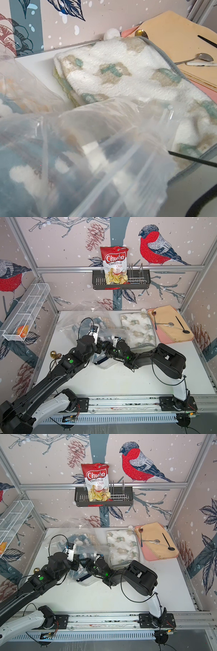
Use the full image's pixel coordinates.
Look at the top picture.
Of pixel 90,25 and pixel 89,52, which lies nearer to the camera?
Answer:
pixel 89,52
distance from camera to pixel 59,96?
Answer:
18.0 inches
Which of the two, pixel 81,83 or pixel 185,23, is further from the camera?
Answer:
pixel 185,23
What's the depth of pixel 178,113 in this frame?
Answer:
16.6 inches
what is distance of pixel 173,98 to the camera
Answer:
18.0 inches
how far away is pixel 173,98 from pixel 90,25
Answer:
14.0 inches
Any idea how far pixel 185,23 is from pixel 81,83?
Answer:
19.6 inches
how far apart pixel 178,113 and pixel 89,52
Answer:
8.8 inches
